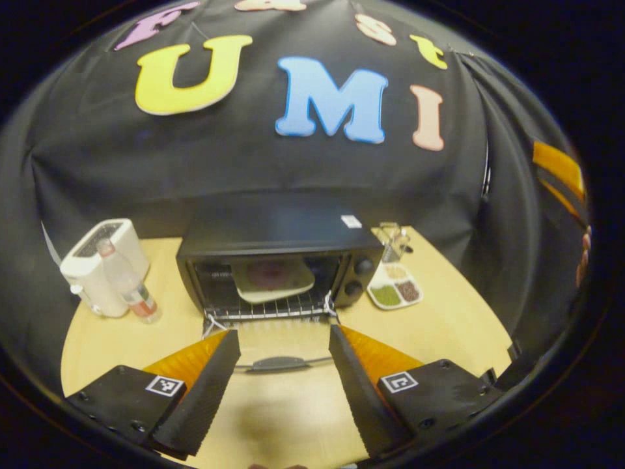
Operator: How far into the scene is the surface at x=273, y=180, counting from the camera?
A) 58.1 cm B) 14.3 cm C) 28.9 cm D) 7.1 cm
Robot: A)
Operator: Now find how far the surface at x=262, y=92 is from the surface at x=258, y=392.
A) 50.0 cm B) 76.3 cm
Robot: B)
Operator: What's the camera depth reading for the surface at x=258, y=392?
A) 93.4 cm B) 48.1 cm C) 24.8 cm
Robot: C)
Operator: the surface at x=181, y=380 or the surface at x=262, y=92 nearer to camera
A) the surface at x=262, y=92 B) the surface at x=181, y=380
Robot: B)
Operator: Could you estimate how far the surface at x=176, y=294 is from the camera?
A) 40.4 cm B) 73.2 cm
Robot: A)
